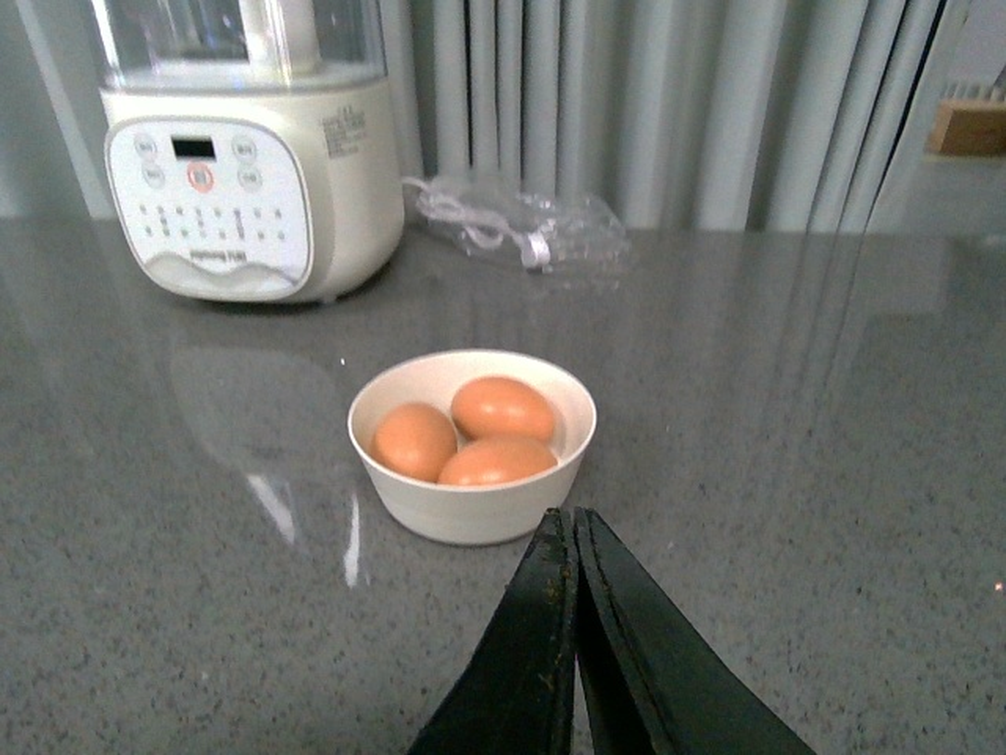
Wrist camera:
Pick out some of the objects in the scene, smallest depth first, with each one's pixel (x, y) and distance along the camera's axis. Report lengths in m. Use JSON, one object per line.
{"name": "white bowl", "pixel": [495, 515], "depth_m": 0.271}
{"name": "brown egg", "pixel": [484, 461], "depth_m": 0.277}
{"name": "brown egg", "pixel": [414, 439], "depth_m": 0.295}
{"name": "brown egg", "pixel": [486, 406], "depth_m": 0.327}
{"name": "white kitchen appliance", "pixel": [250, 147], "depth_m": 0.425}
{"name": "white cable", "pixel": [486, 228], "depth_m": 0.643}
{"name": "clear plastic bag", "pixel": [483, 216], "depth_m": 0.657}

